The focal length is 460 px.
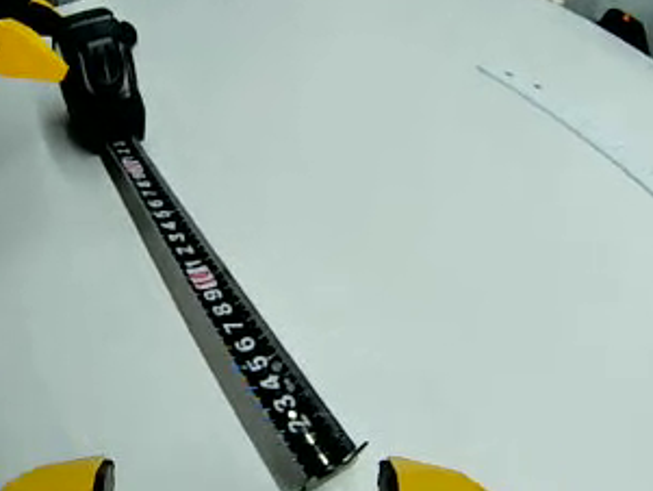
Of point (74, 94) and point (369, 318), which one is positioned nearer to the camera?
point (369, 318)

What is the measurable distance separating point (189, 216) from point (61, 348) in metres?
0.094

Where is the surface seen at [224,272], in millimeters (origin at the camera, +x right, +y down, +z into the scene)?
(-46, 13, 205)

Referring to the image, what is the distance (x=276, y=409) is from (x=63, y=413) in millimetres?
87

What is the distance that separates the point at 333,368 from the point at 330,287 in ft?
0.142

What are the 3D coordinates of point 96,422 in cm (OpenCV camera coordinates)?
(-8.8, 7.1, 15.5)

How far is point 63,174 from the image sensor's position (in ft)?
0.831

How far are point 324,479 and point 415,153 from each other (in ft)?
0.726

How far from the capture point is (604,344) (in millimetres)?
216

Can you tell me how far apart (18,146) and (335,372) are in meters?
0.268

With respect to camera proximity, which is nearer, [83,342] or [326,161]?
[83,342]

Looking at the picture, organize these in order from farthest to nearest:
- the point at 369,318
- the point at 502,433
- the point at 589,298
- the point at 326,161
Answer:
1. the point at 326,161
2. the point at 589,298
3. the point at 369,318
4. the point at 502,433

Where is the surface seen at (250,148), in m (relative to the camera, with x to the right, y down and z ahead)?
(-0.048, -0.062, 0.287)

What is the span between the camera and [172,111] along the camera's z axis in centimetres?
31.1

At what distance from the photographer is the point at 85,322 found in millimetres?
185

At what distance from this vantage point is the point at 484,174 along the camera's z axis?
0.301m

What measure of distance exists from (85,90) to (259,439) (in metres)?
0.226

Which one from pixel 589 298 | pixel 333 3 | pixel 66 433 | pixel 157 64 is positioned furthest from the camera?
pixel 333 3

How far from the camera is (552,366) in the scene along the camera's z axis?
0.666 feet

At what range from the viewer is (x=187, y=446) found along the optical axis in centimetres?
15.7

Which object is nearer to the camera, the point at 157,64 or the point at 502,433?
the point at 502,433

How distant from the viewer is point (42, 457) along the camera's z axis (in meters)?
0.140

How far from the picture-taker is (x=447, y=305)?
22.1 centimetres
